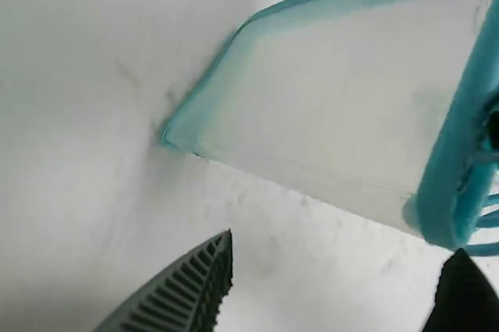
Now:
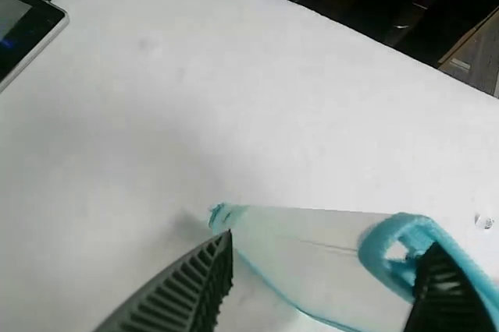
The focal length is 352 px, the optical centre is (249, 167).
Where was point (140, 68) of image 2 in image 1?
out of view
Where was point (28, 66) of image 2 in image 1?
out of view
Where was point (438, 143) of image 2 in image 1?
out of view
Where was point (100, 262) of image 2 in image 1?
[33, 139]
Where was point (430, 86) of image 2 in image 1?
out of view
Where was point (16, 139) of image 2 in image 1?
out of view
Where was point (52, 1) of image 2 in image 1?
out of view
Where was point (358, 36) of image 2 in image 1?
out of view
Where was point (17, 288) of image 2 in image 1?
out of view
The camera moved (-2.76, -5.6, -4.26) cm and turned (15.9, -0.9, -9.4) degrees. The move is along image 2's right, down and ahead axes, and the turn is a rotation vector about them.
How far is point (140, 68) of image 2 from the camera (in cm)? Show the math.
In image 1: out of view, so can't triangulate
Depth ≈ 37.3 cm
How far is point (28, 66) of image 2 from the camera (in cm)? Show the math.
In image 1: out of view, so can't triangulate
Depth ≈ 35.8 cm
